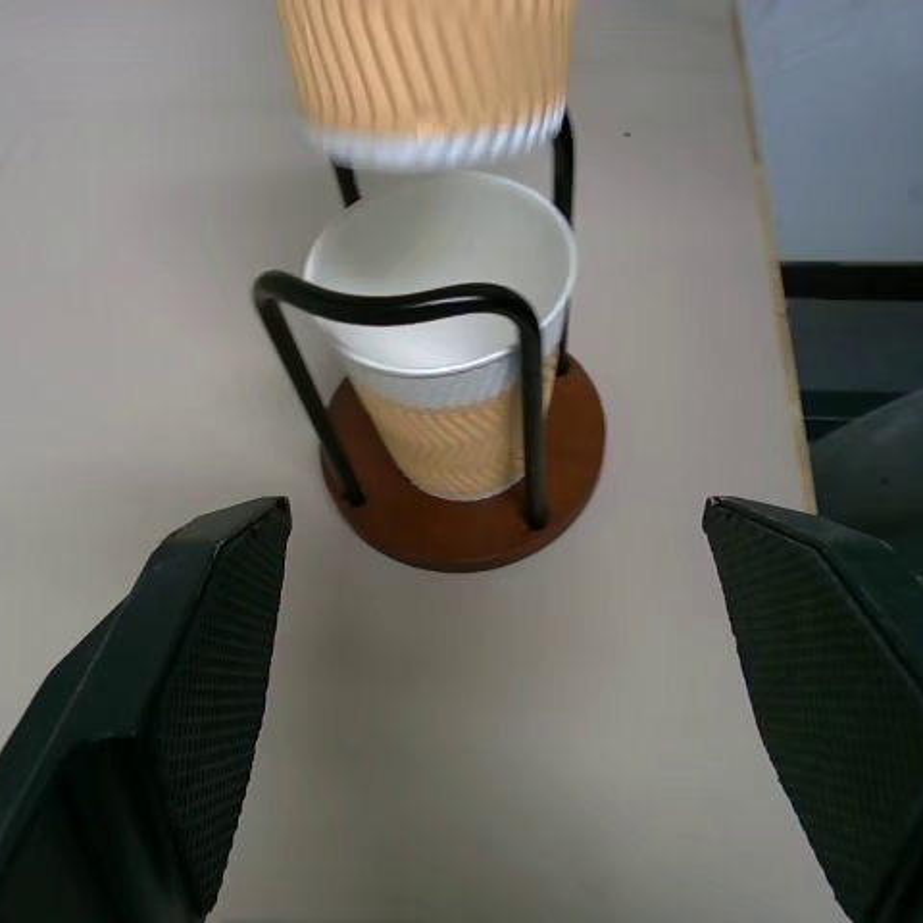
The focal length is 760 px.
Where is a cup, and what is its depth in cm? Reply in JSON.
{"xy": [412, 85], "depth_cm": 12.9}
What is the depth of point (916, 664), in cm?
6.2
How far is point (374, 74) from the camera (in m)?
0.128
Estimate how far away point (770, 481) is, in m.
0.243
